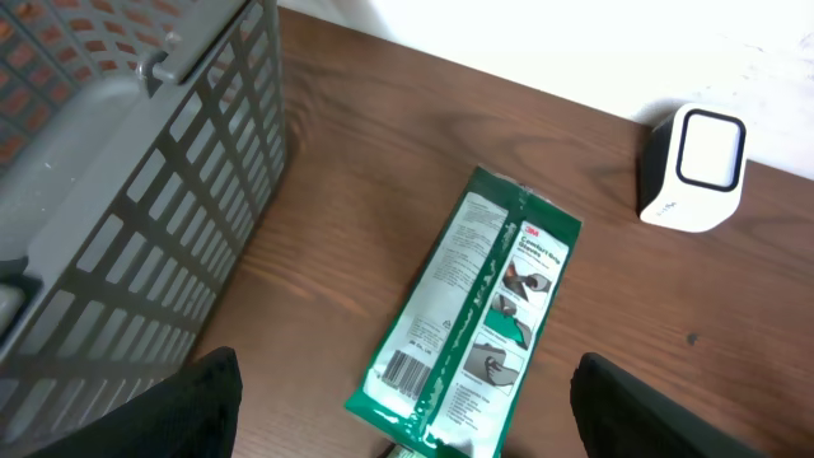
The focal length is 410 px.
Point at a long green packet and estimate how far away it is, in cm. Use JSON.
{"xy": [471, 317], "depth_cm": 39.9}
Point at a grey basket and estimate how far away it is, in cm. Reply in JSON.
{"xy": [127, 166], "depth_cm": 15.5}
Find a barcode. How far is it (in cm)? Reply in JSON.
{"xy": [407, 369], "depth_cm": 36.5}
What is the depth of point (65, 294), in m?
0.166
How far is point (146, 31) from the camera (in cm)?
38.5
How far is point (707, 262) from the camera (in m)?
0.479
